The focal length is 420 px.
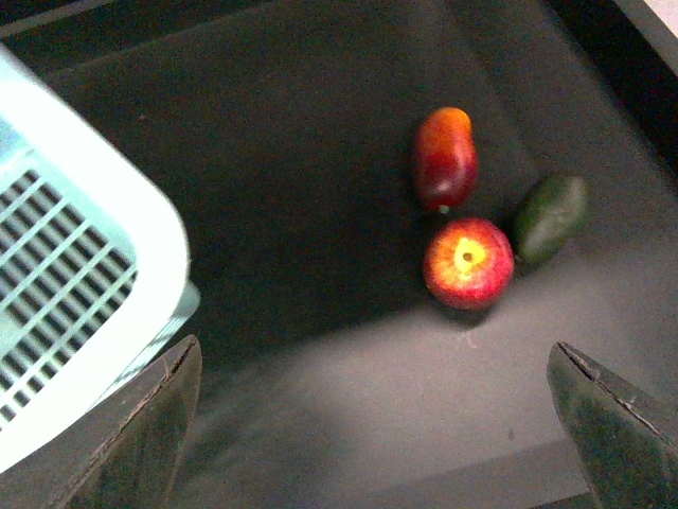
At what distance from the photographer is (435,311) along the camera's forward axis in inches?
16.07

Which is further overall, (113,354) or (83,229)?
(83,229)

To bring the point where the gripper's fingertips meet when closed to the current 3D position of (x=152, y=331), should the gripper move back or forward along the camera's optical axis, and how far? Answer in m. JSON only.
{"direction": "forward", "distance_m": 0.074}

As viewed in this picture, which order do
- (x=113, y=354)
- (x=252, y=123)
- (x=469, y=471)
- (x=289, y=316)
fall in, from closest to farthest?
1. (x=113, y=354)
2. (x=469, y=471)
3. (x=289, y=316)
4. (x=252, y=123)

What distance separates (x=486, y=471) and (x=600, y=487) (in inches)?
12.12

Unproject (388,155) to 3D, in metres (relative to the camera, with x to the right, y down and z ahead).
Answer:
(0.058, -0.122, 0.494)

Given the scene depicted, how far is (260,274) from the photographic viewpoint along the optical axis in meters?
0.449

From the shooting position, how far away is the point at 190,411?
0.302 ft

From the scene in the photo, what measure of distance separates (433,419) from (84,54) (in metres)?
0.673

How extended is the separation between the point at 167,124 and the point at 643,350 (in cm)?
59.3

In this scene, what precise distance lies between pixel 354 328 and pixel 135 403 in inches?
13.58

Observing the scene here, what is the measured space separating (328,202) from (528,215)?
20.8 centimetres

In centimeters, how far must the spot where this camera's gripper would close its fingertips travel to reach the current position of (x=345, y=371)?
30.8

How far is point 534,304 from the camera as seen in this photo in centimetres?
39.9

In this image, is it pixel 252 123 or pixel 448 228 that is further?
pixel 252 123

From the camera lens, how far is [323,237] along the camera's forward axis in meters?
0.459

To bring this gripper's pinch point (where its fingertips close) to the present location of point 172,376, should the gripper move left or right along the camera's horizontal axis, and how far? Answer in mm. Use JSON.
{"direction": "left", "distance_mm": 41}

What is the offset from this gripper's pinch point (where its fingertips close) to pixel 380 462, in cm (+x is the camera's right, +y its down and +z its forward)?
(2.8, 15.3, 26.3)

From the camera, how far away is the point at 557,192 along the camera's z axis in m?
0.379

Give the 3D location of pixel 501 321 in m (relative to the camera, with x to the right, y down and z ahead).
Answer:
(0.153, 0.059, 0.397)

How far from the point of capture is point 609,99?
479mm

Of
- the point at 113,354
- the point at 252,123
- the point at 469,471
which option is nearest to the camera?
the point at 113,354

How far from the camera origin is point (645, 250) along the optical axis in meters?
0.408

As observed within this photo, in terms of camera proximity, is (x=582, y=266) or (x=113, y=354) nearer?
(x=113, y=354)

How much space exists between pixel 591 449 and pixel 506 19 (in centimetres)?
63.2

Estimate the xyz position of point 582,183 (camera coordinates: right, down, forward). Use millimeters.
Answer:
(223, -69, 383)

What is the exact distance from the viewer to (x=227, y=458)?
37.7 cm
